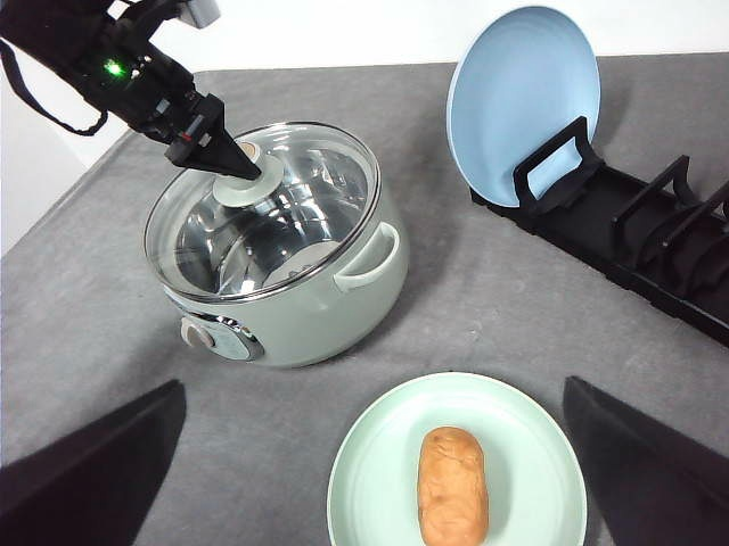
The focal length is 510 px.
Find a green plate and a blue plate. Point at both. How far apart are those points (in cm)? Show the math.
Green plate: at (535, 484), depth: about 40.3 cm
Blue plate: at (527, 76), depth: about 54.5 cm
Gap across the image: about 37.3 cm
Depth gap = 54.5 - 40.3 = 14.2 cm
Distance = sqrt(gap across the image^2 + depth gap^2) = sqrt(37.3^2 + 14.2^2) = 39.9 cm
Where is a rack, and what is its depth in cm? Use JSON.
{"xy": [672, 267], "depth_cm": 46.5}
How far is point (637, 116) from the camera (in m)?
0.632
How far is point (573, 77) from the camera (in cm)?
55.7
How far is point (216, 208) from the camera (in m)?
0.560
